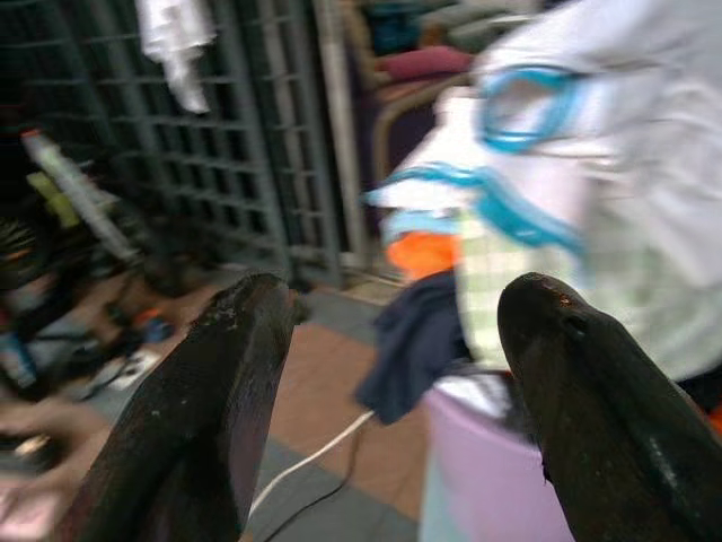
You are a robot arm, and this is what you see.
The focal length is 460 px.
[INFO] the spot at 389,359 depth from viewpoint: 42.7 centimeters
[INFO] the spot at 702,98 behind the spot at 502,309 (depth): 19.0 centimeters
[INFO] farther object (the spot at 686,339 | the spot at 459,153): The spot at 459,153
